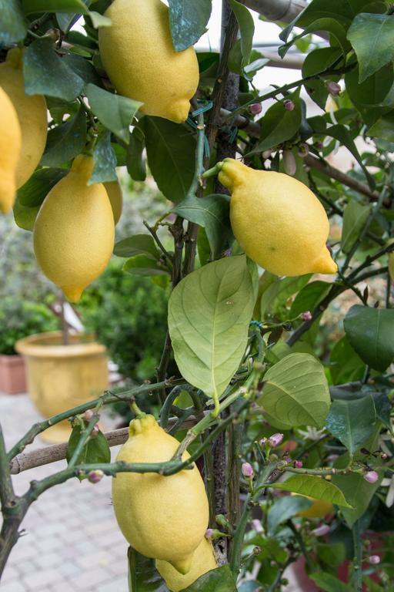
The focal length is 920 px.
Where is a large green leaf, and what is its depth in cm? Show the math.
Position in the image: (212, 323)
Endpoints: (201, 388), (224, 258)
Span in pixels = √((224 − 201)² + (388 − 258)²) = 132 px
True span ≈ 8.9 cm
Depth = focal length × true span / span in pixels = 920 × 8.9 / 132 = 62.0 cm
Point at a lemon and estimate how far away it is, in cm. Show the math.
Position in the image: (158, 499)
Endpoints: (137, 418), (181, 573)
Span in pixels = √((181 − 137)² + (573 − 418)²) = 161 px
True span ≈ 10.4 cm
Depth = focal length × true span / span in pixels = 920 × 10.4 / 161 = 59.4 cm
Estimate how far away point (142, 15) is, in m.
0.604
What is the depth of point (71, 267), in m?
0.607
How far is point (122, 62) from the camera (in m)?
0.603
